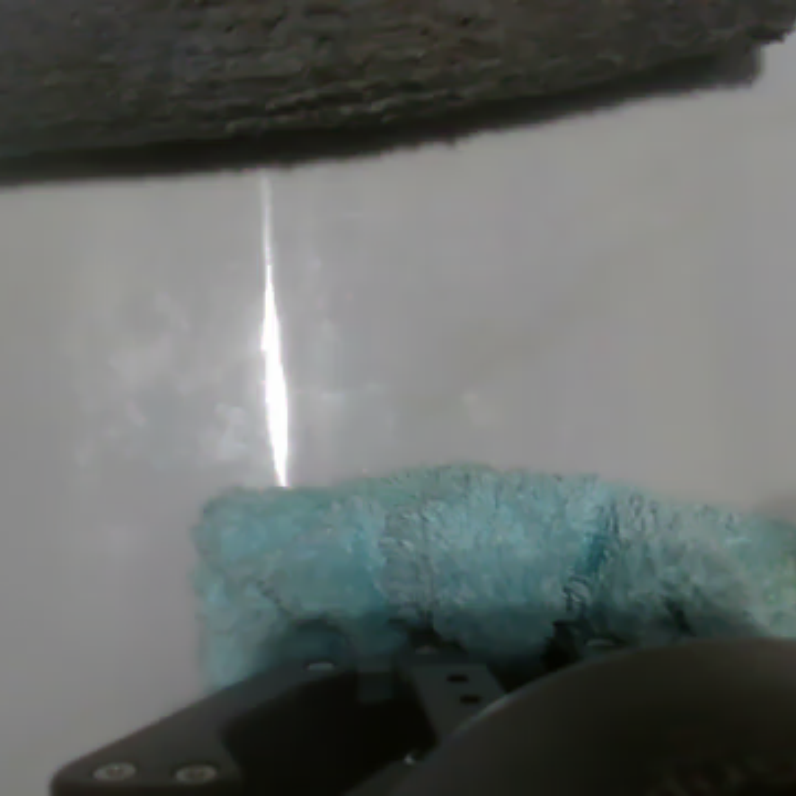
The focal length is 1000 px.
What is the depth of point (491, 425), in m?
0.230
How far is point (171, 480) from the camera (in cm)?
22.7
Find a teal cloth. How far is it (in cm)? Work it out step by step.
Location: (472, 553)
Edge pixels: (506, 472), (520, 660)
Size in pixels = √((520 − 506)² + (660 − 472)²) = 189 px
Real size ≈ 3.1 cm
Distance from the camera = focal length × real size / size in pixels = 1000 × 3.1 / 189 = 16.4 cm
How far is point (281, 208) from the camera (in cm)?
23.5
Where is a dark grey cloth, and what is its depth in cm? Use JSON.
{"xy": [43, 76], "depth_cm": 20.2}
